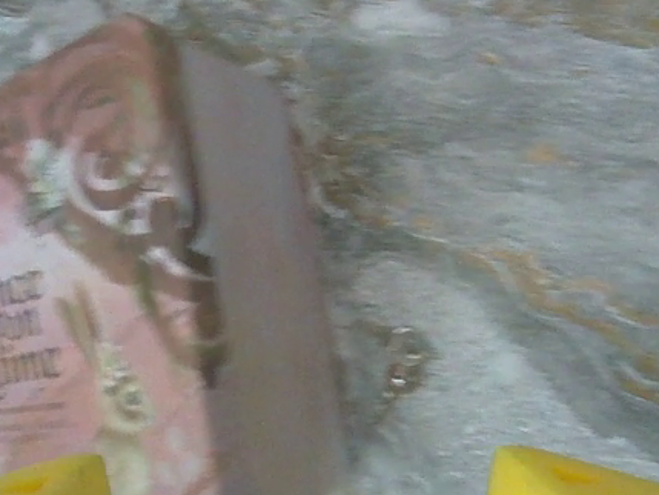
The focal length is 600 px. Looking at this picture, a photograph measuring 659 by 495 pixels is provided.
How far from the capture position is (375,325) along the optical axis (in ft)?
0.775

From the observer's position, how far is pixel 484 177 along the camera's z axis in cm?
21.6

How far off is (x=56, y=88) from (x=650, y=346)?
0.212 m

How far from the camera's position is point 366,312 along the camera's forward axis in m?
0.238

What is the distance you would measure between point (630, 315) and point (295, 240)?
0.118 meters

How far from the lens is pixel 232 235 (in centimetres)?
19.3

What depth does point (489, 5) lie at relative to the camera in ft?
0.707

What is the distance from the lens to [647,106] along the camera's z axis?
19.3cm

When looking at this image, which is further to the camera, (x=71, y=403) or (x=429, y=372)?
(x=429, y=372)

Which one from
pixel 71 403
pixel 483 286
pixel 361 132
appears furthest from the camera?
pixel 361 132

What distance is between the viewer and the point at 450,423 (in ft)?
0.728

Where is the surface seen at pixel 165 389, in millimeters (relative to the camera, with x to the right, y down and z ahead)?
(-49, 42, 176)

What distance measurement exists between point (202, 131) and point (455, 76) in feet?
0.313

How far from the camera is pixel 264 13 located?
0.261m

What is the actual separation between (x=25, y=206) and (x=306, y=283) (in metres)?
0.107

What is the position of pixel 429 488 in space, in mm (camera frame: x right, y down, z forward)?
(37, 90, 225)

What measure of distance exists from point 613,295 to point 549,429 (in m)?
0.050

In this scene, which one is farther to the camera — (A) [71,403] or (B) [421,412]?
(B) [421,412]

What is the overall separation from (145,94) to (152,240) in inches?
1.76

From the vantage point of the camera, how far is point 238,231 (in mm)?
196

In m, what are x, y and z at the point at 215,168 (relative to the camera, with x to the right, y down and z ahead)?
(-0.037, -0.025, 0.191)

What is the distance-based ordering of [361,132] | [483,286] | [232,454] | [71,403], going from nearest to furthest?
[232,454] → [71,403] → [483,286] → [361,132]

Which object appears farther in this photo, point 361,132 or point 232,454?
point 361,132
